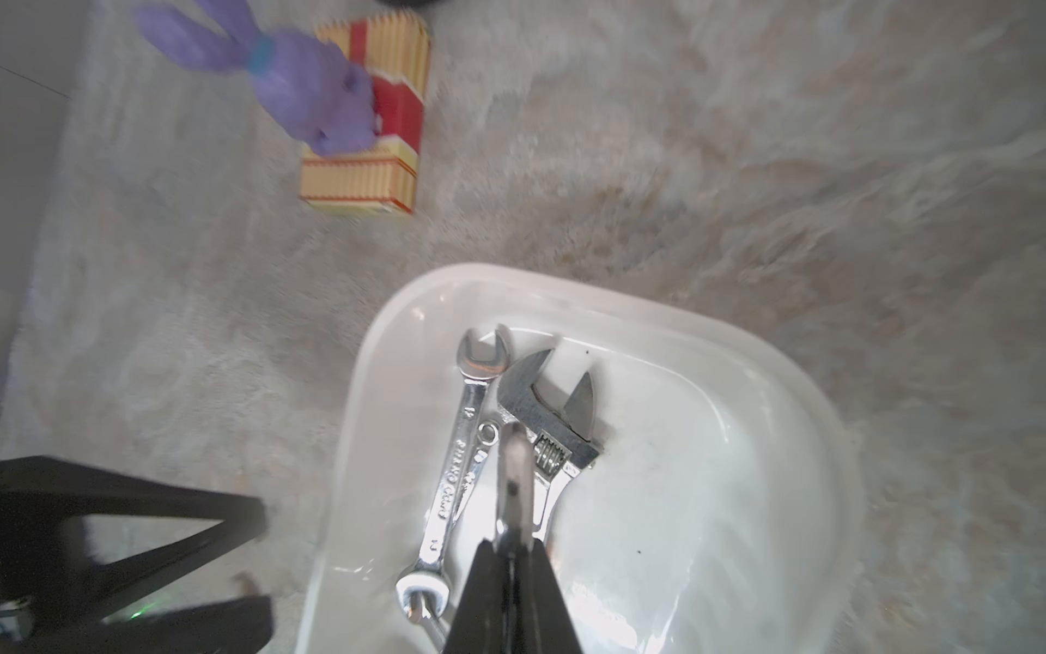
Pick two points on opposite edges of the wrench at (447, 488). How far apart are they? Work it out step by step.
Real span ≈ 14.7 cm
Endpoints: (414, 622), (480, 360)
Apparent span = √((480 − 414)² + (622 − 360)²) = 270 px
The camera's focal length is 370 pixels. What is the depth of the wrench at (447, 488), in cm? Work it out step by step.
Distance = focal length × real span ÷ apparent span = 370 × 14.7 ÷ 270 = 20.1 cm
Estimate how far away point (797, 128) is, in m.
0.151
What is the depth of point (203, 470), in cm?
28.1
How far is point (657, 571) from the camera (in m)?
0.169
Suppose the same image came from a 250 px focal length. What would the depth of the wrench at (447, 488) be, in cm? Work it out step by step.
Distance = focal length × real span ÷ apparent span = 250 × 14.7 ÷ 270 = 13.6 cm
